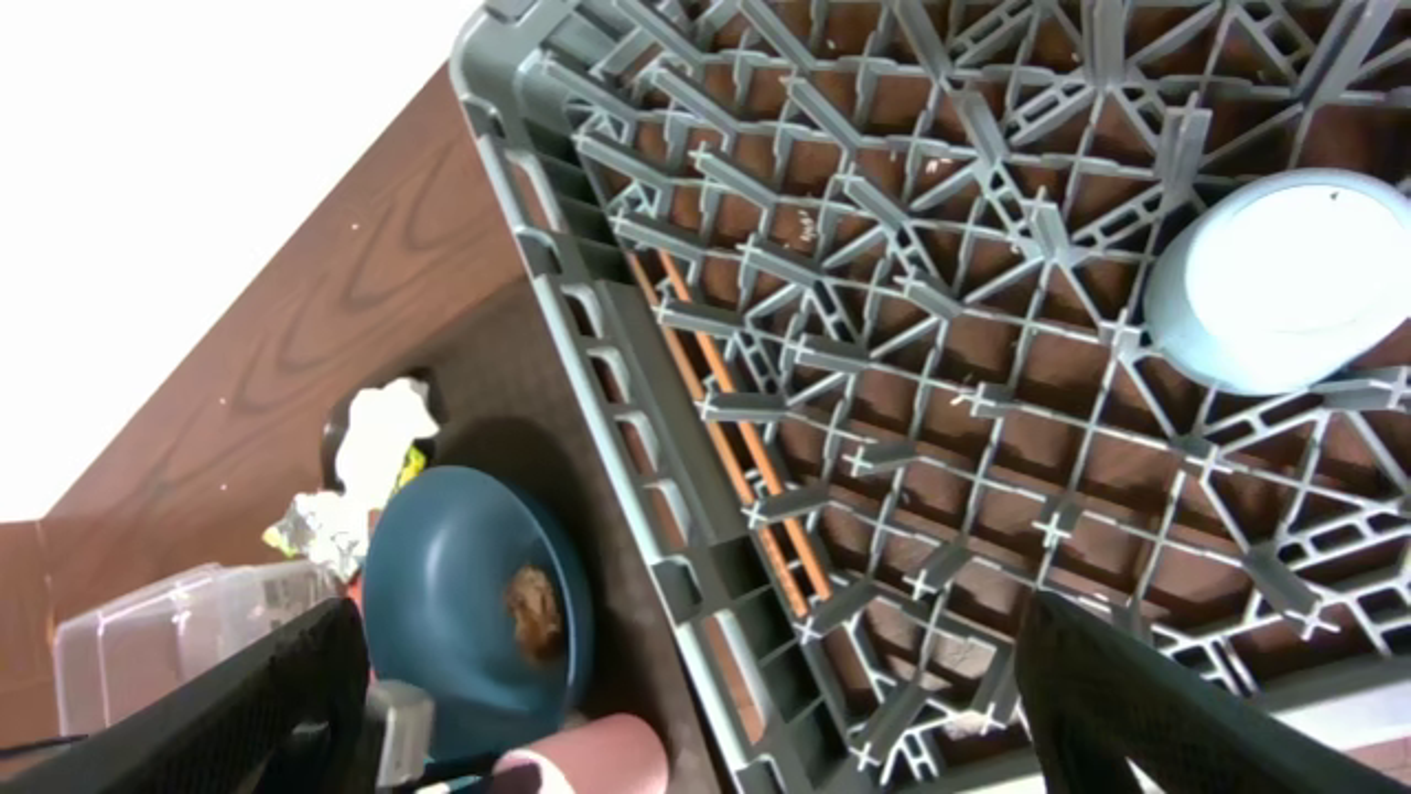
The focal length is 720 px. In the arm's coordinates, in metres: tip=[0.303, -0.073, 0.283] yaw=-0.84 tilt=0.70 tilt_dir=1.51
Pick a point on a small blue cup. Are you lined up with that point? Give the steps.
Small blue cup: pixel (1277, 279)
Where the gripper would land if lowered vertically: (1003, 494)
Gap right in the image ≈ 0.090 m
Gap up in the image ≈ 0.075 m
Image right, in the arm's axes = (cos(yaw), sin(yaw)) = (cos(-0.84), sin(-0.84)) = (0.667, -0.745)
Image up, in the arm's axes = (-sin(yaw), cos(yaw)) = (0.745, 0.667)
Move = gap right * image right + gap up * image up = 0.090 * (0.667, -0.745) + 0.075 * (0.745, 0.667) = (0.116, -0.017) m
New position = tip + move = (0.303, -0.073) + (0.116, -0.017) = (0.419, -0.090) m
Length of the move = sqrt(0.116^2 + (-0.017)^2) = 0.117 m
Lined up (within 0.02 m)? 0.117 >= 0.02, so no
